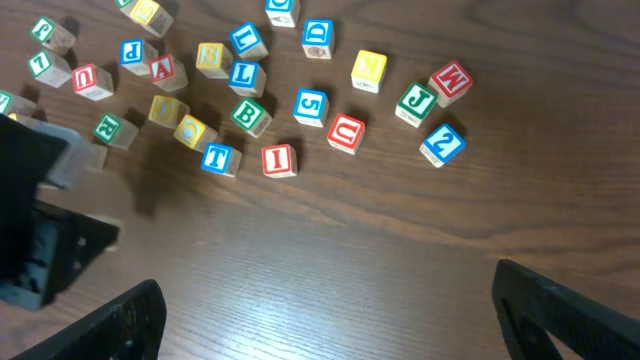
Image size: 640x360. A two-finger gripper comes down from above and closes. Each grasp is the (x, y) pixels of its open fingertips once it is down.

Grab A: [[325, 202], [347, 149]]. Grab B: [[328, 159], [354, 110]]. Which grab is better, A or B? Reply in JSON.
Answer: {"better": "B", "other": "finger_hits_object"}

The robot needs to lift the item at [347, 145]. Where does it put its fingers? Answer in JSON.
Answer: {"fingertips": [[339, 157], [352, 116]]}

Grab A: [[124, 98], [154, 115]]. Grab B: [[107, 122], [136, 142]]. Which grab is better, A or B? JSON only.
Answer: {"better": "B", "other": "misses"}

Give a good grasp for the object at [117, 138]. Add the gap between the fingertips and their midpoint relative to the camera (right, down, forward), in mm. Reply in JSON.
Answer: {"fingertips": [[114, 108], [124, 160]], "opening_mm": 70, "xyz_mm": [-243, -54, 398]}

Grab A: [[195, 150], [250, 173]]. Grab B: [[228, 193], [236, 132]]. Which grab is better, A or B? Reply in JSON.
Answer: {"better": "B", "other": "blocked"}

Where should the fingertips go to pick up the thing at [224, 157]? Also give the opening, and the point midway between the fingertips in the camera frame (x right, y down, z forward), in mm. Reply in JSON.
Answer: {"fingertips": [[217, 189], [234, 135]], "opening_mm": 65, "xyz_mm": [-103, -18, 370]}

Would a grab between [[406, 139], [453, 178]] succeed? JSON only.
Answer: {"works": true}

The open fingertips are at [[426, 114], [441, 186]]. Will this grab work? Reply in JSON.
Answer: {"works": false, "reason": "blocked"}

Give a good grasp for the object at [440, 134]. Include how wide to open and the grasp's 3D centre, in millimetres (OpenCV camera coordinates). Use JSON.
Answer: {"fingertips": [[412, 170], [469, 130]], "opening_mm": 72, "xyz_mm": [128, -29, 334]}

